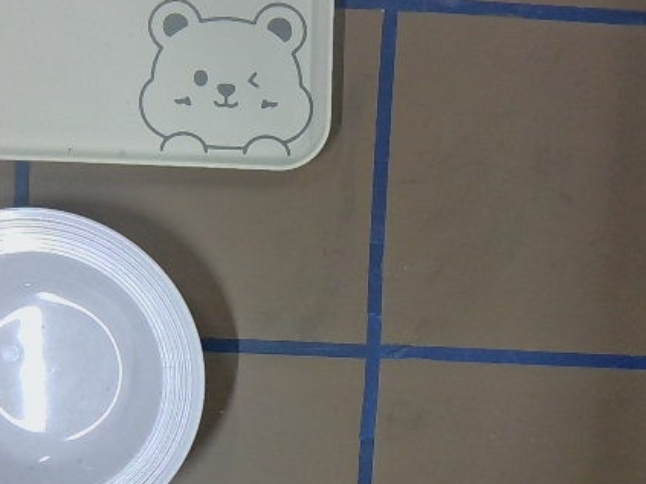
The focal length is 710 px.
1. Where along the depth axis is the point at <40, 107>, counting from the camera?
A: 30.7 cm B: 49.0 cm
B
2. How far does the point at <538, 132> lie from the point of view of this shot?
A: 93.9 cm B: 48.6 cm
B
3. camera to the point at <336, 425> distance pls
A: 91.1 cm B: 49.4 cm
B
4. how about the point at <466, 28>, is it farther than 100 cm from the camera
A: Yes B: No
B
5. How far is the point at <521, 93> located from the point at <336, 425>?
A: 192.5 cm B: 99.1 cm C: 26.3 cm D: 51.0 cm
C
